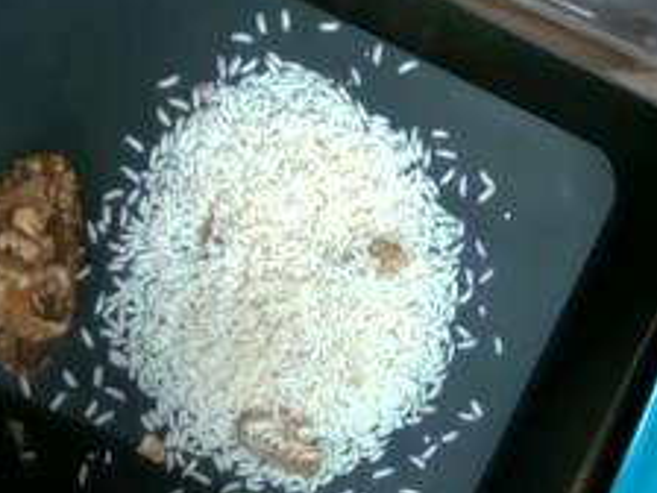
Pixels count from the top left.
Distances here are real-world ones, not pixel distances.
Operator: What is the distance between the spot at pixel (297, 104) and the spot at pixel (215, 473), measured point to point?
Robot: Approx. 0.118 m.
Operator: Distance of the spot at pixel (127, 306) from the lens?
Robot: Approx. 0.290 m.
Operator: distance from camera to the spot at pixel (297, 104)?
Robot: Approx. 0.292 m.
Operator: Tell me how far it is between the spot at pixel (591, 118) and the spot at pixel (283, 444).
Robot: Approx. 0.139 m.
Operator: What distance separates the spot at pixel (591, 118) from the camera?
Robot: Approx. 0.299 m.
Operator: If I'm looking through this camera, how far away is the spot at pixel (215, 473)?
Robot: Approx. 0.297 m.
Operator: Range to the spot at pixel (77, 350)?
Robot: Approx. 0.290 m.
